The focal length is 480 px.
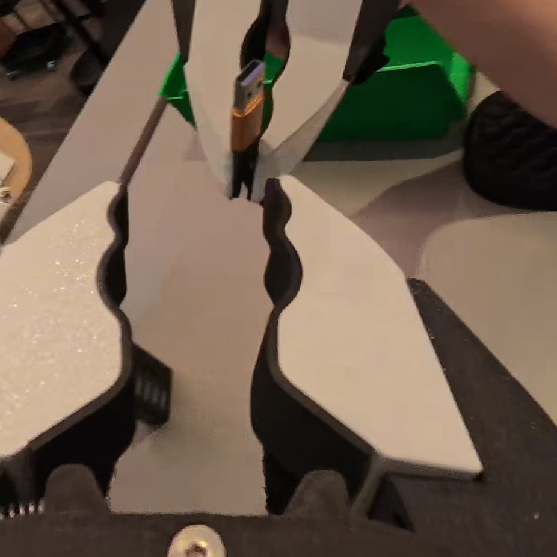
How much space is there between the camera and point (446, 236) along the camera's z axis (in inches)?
16.84

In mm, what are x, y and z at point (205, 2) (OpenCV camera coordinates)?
(-30, -109, 174)

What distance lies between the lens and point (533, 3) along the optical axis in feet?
0.980

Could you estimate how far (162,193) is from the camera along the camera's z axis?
563mm

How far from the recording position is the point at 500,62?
33.3 centimetres

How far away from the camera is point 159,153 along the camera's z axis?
60.3 cm

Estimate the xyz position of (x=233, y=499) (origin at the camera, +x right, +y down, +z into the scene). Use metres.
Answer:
(-0.040, 0.160, 0.385)

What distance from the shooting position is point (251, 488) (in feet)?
1.260

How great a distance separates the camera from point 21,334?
75mm

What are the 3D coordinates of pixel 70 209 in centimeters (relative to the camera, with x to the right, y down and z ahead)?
(-4.9, -1.6, 10.3)

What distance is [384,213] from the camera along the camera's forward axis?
456mm

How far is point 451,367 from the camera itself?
8.3 centimetres
